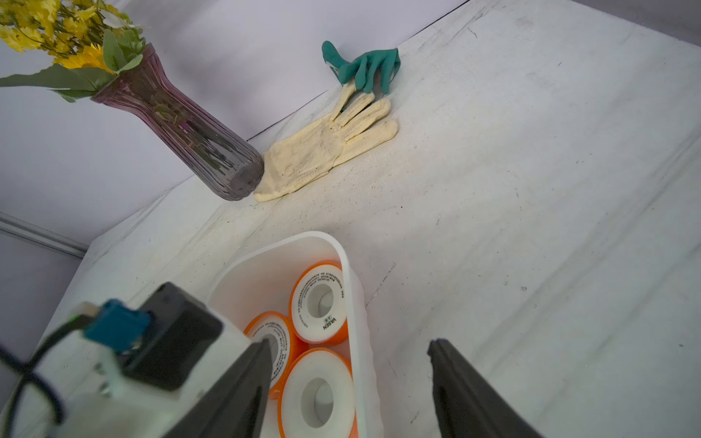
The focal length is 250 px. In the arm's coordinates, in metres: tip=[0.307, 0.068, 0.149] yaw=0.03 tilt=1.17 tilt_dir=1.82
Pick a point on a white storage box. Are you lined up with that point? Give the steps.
White storage box: pixel (276, 260)
Going straight down, the gripper lands at: (425, 386)
Error right in the picture ≈ -0.127 m
Error up in the picture ≈ 0.105 m
Picture right, in the arm's axes = (cos(yaw), sin(yaw)) = (cos(0.03), sin(0.03)) = (1.000, 0.030)
Picture up, in the arm's axes = (-sin(yaw), cos(yaw)) = (-0.030, 1.000)
Move = error right · picture right + error up · picture up = -0.127 · (1.000, 0.030) + 0.105 · (-0.030, 1.000) = (-0.130, 0.101) m
Target = tip + move = (0.307, 0.068) + (-0.130, 0.101) = (0.177, 0.169) m
Distance to move = √((-0.130)² + 0.101²) = 0.165 m
Lined up (within 0.02 m)? 0.165 ≥ 0.02, so no
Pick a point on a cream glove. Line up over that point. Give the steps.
Cream glove: pixel (337, 137)
Going straight down, the gripper lands at: (425, 386)
Error right in the picture ≈ -0.078 m
Error up in the picture ≈ 0.311 m
Picture right, in the arm's axes = (cos(yaw), sin(yaw)) = (cos(0.03), sin(0.03)) = (1.000, 0.030)
Picture up, in the arm's axes = (-sin(yaw), cos(yaw)) = (-0.030, 1.000)
Move = error right · picture right + error up · picture up = -0.078 · (1.000, 0.030) + 0.311 · (-0.030, 1.000) = (-0.087, 0.309) m
Target = tip + move = (0.307, 0.068) + (-0.087, 0.309) = (0.220, 0.377) m
Distance to move = √((-0.087)² + 0.309²) = 0.321 m
Already lined up (within 0.02 m)? 0.321 ≥ 0.02, so no
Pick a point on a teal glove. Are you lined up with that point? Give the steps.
Teal glove: pixel (378, 58)
Going straight down, the gripper lands at: (425, 386)
Error right in the picture ≈ 0.014 m (as if seen from straight overhead; perspective puts the point's pixel left of the landing spot)
Error up in the picture ≈ 0.395 m
Picture right, in the arm's axes = (cos(yaw), sin(yaw)) = (cos(0.03), sin(0.03)) = (1.000, 0.030)
Picture up, in the arm's axes = (-sin(yaw), cos(yaw)) = (-0.030, 1.000)
Move = error right · picture right + error up · picture up = 0.014 · (1.000, 0.030) + 0.395 · (-0.030, 1.000) = (0.002, 0.395) m
Target = tip + move = (0.307, 0.068) + (0.002, 0.395) = (0.309, 0.463) m
Distance to move = √(0.002² + 0.395²) = 0.395 m
Lined up (within 0.02 m)? 0.395 ≥ 0.02, so no
